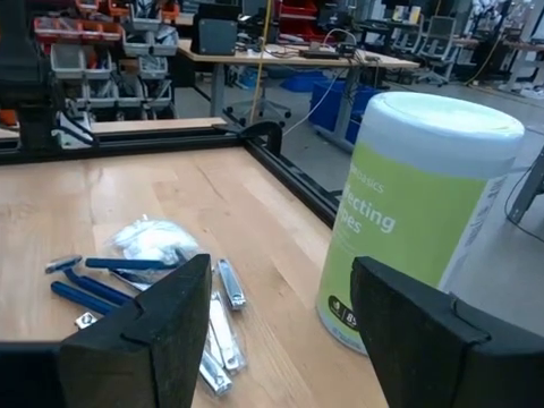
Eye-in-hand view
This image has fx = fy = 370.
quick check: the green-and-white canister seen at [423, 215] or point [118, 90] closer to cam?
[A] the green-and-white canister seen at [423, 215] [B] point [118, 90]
A
